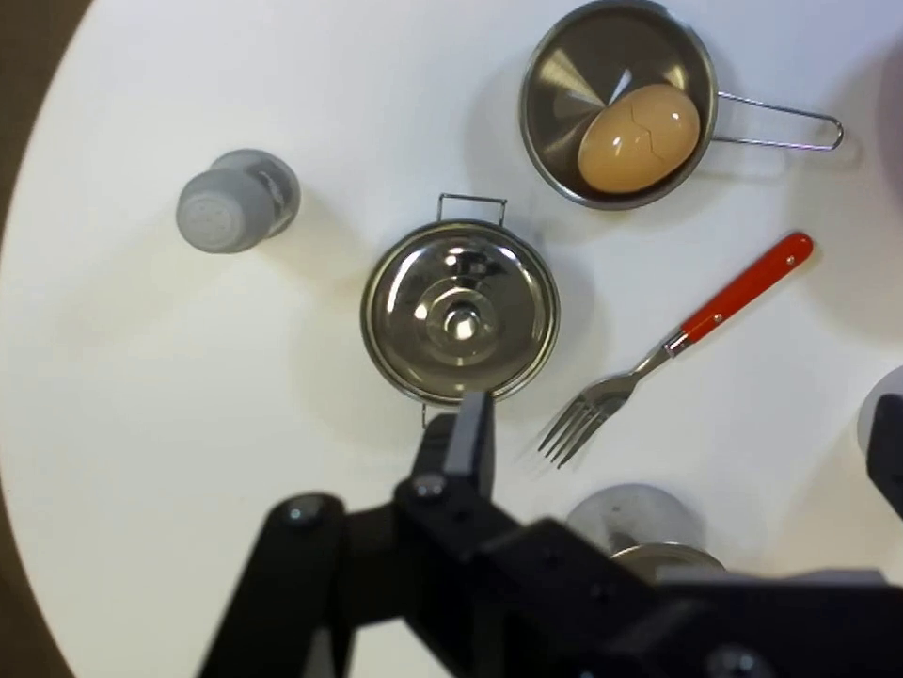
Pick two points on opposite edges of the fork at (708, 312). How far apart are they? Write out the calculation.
Physical size ≈ 19.5 cm
Endpoints: (543, 453), (802, 233)
Size in the image = √((802 − 543)² + (453 − 233)²) = 340 px
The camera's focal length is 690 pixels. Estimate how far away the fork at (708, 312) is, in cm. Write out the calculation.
Depth = focal length × physical size ÷ size in the image = 690 × 19.5 ÷ 340 = 39.6 cm
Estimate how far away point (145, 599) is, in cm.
41.6
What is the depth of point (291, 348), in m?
0.38
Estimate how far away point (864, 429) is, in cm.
42.1
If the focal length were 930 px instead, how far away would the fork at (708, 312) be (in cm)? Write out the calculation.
Depth = focal length × physical size ÷ size in the image = 930 × 19.5 ÷ 340 = 53.3 cm
